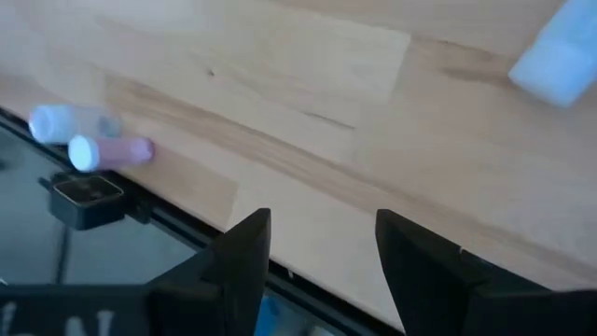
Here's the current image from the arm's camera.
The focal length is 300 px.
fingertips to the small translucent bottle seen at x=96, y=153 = 8.2 inches
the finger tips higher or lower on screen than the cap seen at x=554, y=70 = lower
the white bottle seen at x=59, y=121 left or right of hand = left
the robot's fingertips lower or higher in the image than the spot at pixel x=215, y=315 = higher
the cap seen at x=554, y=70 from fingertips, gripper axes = 4.4 inches right / 1.9 inches up / 2.1 inches forward
